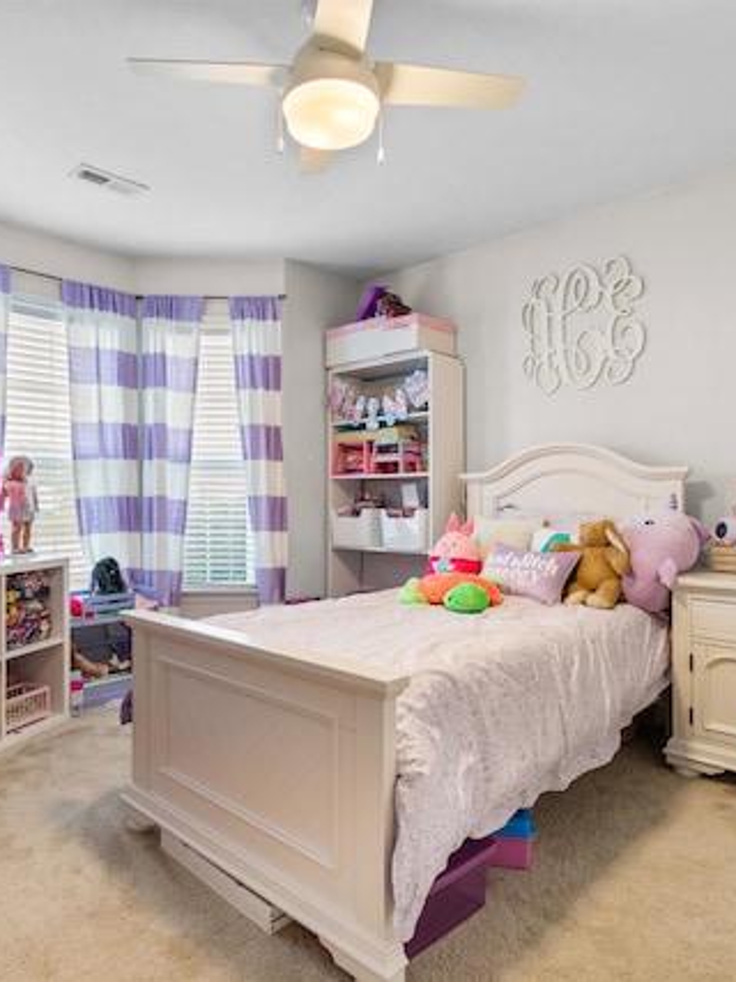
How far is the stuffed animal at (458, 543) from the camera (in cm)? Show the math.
Opposite edges: (454, 513), (454, 572)
Actual size: about 28.2 cm
Size in pixels = 572 - 513 = 59 px
Focal length: about 640 px
Distance = focal length * actual size / size in pixels = 640 * 28.2 / 59 = 305.9 cm
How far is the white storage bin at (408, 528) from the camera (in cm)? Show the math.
Opposite edges: (382, 530), (428, 530)
Actual size: about 28.0 cm
Size in pixels = 428 - 382 = 46 px
Distance = focal length * actual size / size in pixels = 640 * 28.0 / 46 = 389.6 cm
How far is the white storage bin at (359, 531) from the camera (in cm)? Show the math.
Opposite edges: (330, 528), (382, 528)
Actual size: about 32.5 cm
Size in pixels = 382 - 330 = 52 px
Distance = focal length * actual size / size in pixels = 640 * 32.5 / 52 = 400.0 cm
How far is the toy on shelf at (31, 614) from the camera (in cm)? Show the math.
Opposite edges: (28, 571), (30, 644)
Actual size: about 35.8 cm
Size in pixels = sqrt((30 - 28)^2 + (644 - 571)^2) = 73 px
Distance = focal length * actual size / size in pixels = 640 * 35.8 / 73 = 313.9 cm
